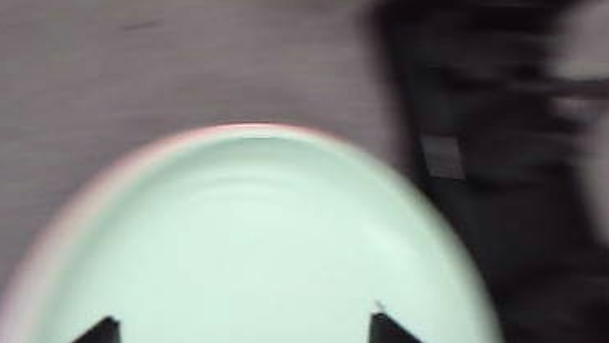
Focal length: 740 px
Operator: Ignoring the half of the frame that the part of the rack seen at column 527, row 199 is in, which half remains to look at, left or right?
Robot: Left
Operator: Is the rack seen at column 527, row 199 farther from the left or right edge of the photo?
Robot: Left
